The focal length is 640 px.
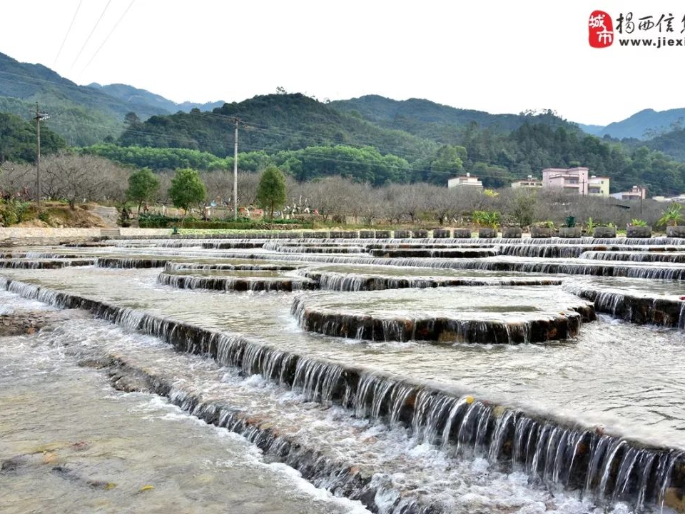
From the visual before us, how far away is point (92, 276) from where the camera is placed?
61.6 ft

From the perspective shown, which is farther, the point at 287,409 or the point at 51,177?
the point at 51,177

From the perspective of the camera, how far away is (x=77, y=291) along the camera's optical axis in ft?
47.6

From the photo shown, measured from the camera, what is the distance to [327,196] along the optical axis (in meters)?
79.3

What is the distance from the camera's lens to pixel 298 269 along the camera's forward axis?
1753 centimetres

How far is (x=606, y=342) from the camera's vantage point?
819 centimetres

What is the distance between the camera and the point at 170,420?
21.1ft

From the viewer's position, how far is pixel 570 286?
12.0 m

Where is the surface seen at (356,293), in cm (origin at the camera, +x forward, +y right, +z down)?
(1173, 26, 68)

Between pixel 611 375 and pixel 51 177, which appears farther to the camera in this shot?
pixel 51 177

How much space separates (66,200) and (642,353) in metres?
70.3

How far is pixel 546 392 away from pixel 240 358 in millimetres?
3953

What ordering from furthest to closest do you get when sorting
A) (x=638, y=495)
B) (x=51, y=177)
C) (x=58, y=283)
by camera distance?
1. (x=51, y=177)
2. (x=58, y=283)
3. (x=638, y=495)

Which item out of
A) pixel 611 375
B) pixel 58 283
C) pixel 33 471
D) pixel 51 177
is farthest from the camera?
pixel 51 177

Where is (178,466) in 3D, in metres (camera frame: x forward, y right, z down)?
(5.21, -1.35, 1.72)

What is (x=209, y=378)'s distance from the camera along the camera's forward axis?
766 centimetres

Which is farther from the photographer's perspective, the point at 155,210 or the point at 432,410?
the point at 155,210

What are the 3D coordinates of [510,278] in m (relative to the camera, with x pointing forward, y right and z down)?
(13.76, 3.65, 0.46)

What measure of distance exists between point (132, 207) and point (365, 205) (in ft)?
95.6

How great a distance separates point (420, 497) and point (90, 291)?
1202 centimetres

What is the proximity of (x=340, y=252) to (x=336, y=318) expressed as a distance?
16.4 meters

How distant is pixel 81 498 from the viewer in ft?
15.1

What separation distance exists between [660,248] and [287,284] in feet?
45.6
